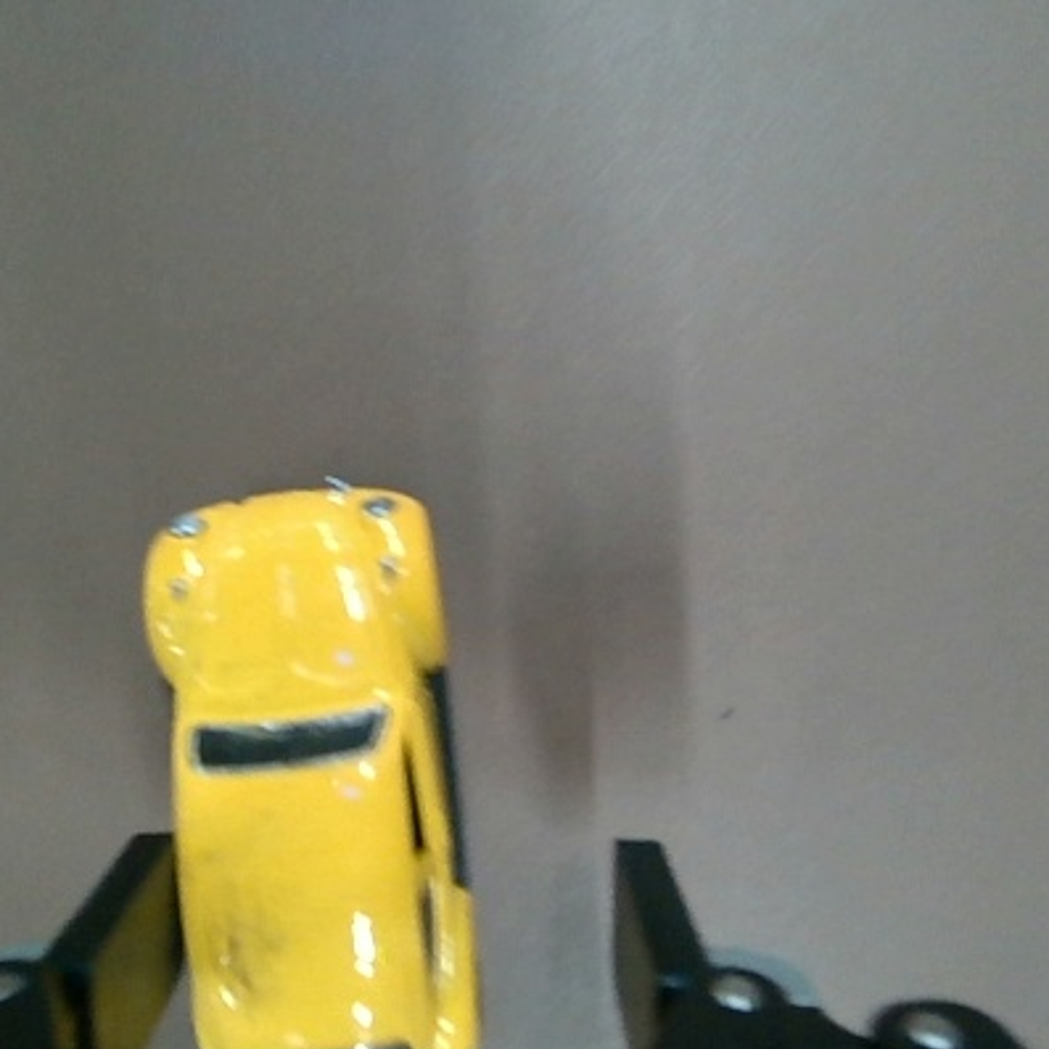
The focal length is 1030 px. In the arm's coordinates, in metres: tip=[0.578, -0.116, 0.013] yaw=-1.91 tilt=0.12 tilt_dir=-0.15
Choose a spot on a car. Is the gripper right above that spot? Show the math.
Car: at (302, 786)
Going straight down, the gripper lands at: (404, 883)
Gap right in the picture ~ -0.009 m
Gap up in the picture ~ 0.025 m
Picture right, in the arm's axes = (cos(yaw), sin(yaw)) = (cos(-1.91), sin(-1.91)) = (-0.333, -0.943)
Picture up, in the arm's axes = (-sin(yaw), cos(yaw)) = (0.943, -0.333)
Move = gap right * picture right + gap up * picture up = -0.009 * (-0.333, -0.943) + 0.025 * (0.943, -0.333) = (0.027, 0.000) m
New position = tip + move = (0.578, -0.116) + (0.027, 0.000) = (0.605, -0.116) m
Distance to move = sqrt(0.027**2 + 0.000**2) = 0.027 m
Lined up (within 0.02 m)? 0.027 >= 0.02, so no
